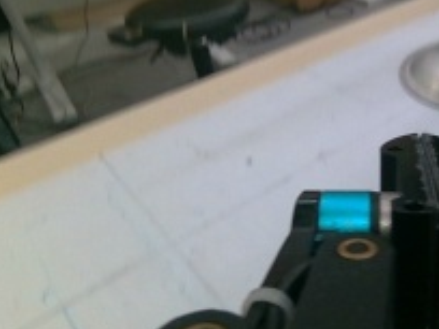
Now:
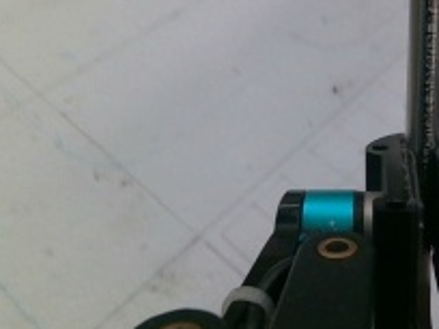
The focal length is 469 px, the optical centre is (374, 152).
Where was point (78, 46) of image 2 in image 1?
[208, 204]
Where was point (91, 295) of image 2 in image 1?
out of view
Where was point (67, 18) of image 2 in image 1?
[202, 180]
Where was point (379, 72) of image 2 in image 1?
out of view
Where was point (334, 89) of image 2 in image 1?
hidden
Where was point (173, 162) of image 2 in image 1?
hidden
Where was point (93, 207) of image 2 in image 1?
out of view
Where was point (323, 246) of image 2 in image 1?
on the gripper
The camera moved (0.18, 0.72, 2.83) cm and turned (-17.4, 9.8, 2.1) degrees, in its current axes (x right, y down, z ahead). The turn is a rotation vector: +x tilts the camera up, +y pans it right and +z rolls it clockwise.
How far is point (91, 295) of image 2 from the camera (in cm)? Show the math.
Match in image 1: out of view, so can't triangulate
Estimated depth ≈ 18.6 cm
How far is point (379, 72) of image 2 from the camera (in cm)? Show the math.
Match in image 1: out of view, so can't triangulate
Estimated depth ≈ 26.9 cm
